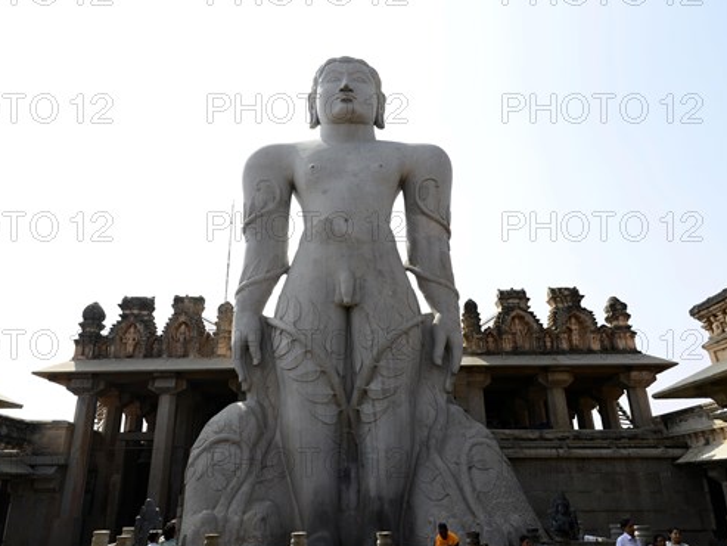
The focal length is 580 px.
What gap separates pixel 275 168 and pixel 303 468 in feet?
16.2

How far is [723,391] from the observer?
815cm

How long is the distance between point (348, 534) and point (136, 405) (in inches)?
811

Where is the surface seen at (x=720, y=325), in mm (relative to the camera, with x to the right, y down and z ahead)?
(7948, 1162, 13097)

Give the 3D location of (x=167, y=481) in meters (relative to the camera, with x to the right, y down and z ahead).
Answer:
(-6.22, 6.61, 18.28)

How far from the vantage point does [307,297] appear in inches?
359

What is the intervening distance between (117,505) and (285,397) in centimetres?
1442

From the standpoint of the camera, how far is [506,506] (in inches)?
320

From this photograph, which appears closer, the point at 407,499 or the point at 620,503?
the point at 407,499

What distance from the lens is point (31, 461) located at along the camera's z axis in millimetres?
17747

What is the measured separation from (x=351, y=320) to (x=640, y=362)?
48.8 ft

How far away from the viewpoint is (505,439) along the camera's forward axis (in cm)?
1612

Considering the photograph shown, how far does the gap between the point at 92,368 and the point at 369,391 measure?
1395 centimetres

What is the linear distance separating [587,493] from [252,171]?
12.2 meters

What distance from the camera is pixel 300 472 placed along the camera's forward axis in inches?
336

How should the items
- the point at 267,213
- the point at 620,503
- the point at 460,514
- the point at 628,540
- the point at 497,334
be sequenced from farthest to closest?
1. the point at 497,334
2. the point at 620,503
3. the point at 267,213
4. the point at 460,514
5. the point at 628,540

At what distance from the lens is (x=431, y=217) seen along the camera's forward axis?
10.00 metres

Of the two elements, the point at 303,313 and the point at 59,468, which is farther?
the point at 59,468

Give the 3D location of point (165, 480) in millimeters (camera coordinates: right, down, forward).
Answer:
(-6237, 6530, 18203)

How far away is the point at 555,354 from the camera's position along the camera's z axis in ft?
69.1

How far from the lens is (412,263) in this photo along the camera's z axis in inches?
394

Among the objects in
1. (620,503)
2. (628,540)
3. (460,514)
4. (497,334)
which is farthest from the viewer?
(497,334)

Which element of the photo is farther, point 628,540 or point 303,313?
point 303,313
